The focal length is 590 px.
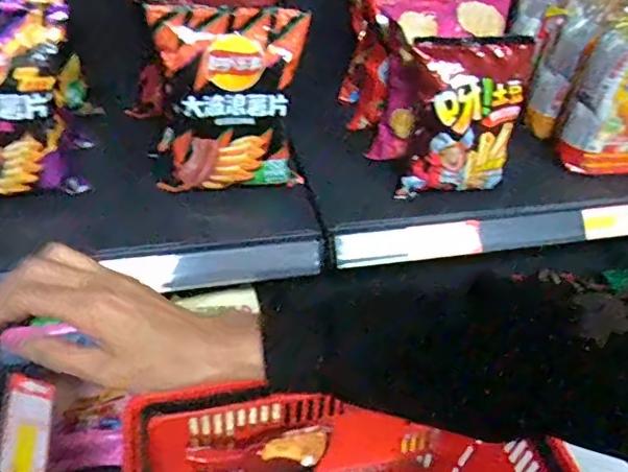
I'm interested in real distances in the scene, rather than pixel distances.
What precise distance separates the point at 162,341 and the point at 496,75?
0.478 metres

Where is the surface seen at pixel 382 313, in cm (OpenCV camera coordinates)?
(8.0, 9.1, 69.2)

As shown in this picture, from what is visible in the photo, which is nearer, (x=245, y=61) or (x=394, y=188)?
(x=245, y=61)

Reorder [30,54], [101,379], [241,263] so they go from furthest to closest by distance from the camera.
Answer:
1. [241,263]
2. [30,54]
3. [101,379]

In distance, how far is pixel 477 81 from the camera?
65.0cm

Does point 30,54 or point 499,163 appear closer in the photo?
point 30,54

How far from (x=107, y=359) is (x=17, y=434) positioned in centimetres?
16.3

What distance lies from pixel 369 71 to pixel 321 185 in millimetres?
188

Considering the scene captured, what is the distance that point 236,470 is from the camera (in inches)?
26.04

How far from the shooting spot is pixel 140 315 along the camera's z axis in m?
0.383

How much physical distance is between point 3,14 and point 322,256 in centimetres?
39.2

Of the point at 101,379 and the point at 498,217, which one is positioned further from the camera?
the point at 498,217

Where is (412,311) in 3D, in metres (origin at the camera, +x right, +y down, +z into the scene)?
(0.115, 0.088, 0.690)

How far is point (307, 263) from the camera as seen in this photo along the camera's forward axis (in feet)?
2.148

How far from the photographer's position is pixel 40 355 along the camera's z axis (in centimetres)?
38.2

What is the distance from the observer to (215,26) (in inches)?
23.38

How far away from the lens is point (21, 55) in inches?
22.07

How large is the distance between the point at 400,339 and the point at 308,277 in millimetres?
139

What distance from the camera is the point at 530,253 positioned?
721 mm

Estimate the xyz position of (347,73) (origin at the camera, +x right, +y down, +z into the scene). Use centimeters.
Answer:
(4.9, -23.2, 85.0)

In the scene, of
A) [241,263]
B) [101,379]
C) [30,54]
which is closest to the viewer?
[101,379]

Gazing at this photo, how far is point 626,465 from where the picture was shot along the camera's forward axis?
2.121ft

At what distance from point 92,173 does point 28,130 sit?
16.1 centimetres
